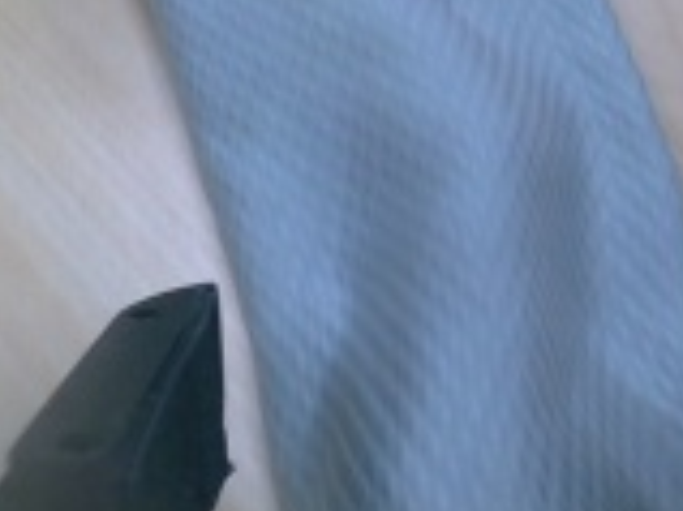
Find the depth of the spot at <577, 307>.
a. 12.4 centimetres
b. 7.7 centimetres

a

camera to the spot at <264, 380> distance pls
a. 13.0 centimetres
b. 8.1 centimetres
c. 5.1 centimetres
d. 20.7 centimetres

a

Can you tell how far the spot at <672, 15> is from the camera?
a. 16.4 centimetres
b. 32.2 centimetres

a

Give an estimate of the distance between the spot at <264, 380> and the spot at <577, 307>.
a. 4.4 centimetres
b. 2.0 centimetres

a

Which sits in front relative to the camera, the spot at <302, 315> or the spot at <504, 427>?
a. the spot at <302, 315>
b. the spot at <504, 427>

b

